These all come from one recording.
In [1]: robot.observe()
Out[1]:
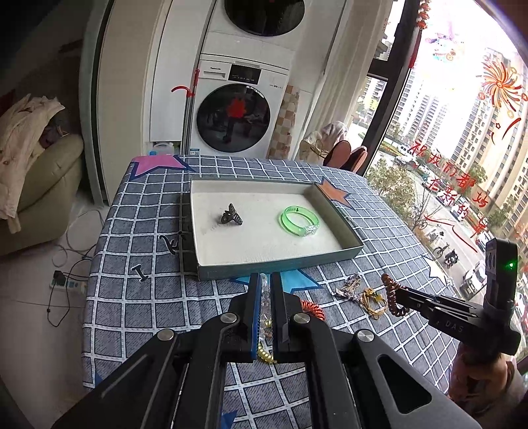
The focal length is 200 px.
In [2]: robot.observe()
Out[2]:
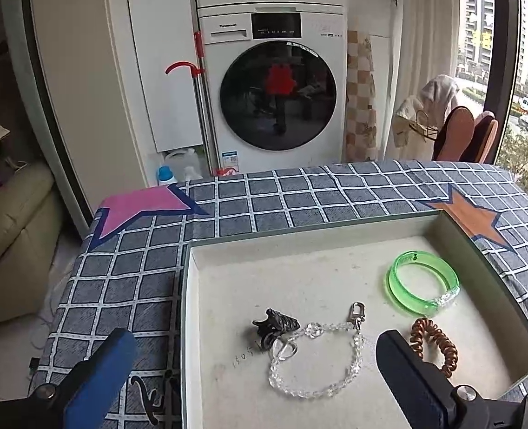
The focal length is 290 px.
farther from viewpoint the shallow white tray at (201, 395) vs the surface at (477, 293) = surface at (477, 293)
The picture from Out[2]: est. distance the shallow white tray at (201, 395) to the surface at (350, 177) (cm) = 35.7
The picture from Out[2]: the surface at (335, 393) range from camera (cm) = 17.3
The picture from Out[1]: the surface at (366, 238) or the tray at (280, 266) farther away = surface at (366, 238)
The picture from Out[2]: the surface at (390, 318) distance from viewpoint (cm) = 22.1
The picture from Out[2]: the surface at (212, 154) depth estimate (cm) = 124.4
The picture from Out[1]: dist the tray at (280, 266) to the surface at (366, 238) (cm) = 25.3
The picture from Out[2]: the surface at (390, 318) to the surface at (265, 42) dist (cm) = 109.5
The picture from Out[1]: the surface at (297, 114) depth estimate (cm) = 142.0
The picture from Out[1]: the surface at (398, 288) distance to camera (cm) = 19.3
